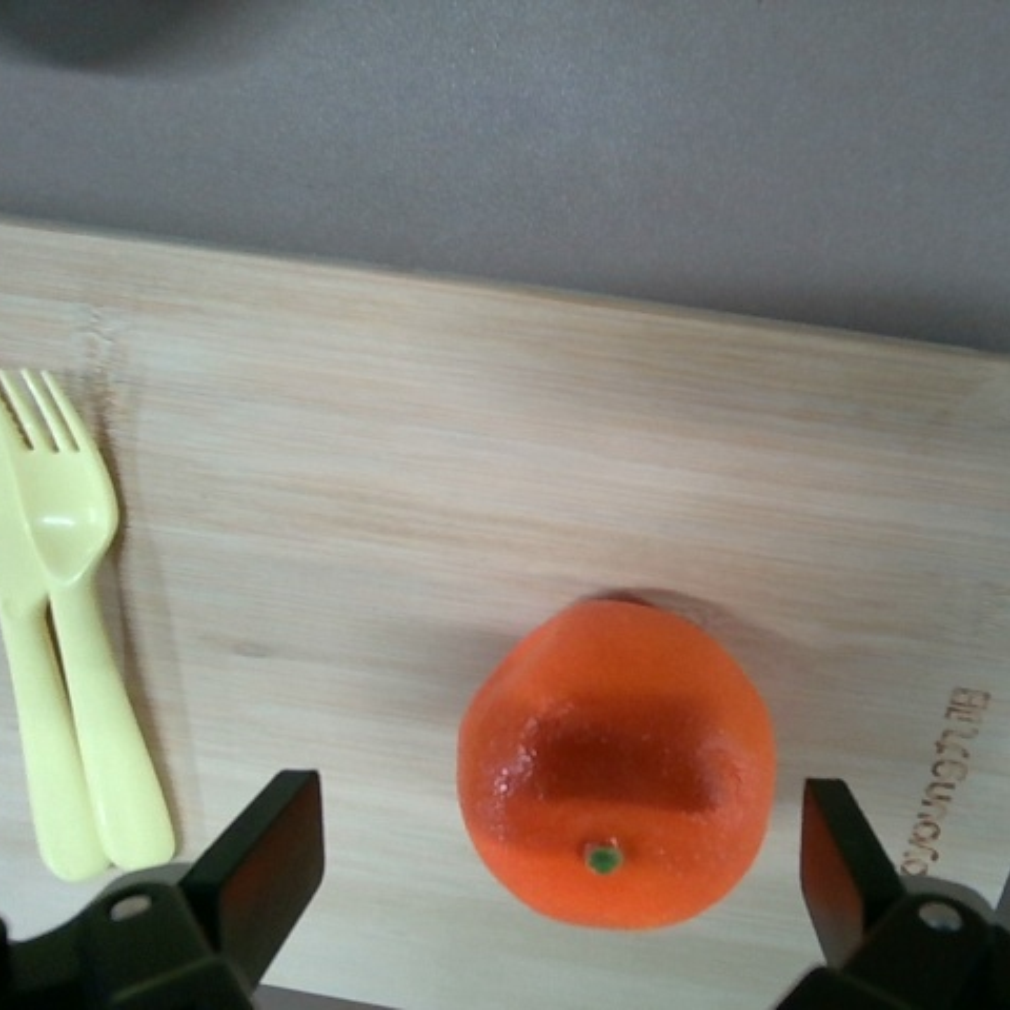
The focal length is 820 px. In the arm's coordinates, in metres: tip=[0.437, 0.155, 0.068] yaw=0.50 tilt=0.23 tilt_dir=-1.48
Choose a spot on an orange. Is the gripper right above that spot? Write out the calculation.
Orange: pixel (615, 745)
Where the gripper would land: (568, 800)
Offset right in the image: about 0.010 m
Offset up in the image: about 0.012 m
Image right, in the arm's axes = (cos(yaw), sin(yaw)) = (cos(0.50), sin(0.50)) = (0.878, 0.479)
Image up, in the arm's axes = (-sin(yaw), cos(yaw)) = (-0.479, 0.878)
Move = offset right * image right + offset up * image up = 0.010 * (0.878, 0.479) + 0.012 * (-0.479, 0.878) = (0.003, 0.015) m
New position = tip + move = (0.437, 0.155) + (0.003, 0.015) = (0.440, 0.170) m
Length of the move = sqrt(0.003^2 + 0.015^2) = 0.015 m
Lined up (within 0.02 m)? 0.015 < 0.02, so yes
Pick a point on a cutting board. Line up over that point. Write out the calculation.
Cutting board: pixel (377, 468)
Where the gripper would land: (568, 800)
Offset right in the image: about -0.055 m
Offset up in the image: about 0.058 m
Image right, in the arm's axes = (cos(yaw), sin(yaw)) = (cos(0.50), sin(0.50)) = (0.878, 0.479)
Image up, in the arm's axes = (-sin(yaw), cos(yaw)) = (-0.479, 0.878)
Move = offset right * image right + offset up * image up = -0.055 * (0.878, 0.479) + 0.058 * (-0.479, 0.878) = (-0.076, 0.025) m
New position = tip + move = (0.437, 0.155) + (-0.076, 0.025) = (0.361, 0.180) m
Length of the move = sqrt((-0.076)^2 + 0.025^2) = 0.080 m
Lined up before moving (within 0.02 m)? 0.080 >= 0.02, so no
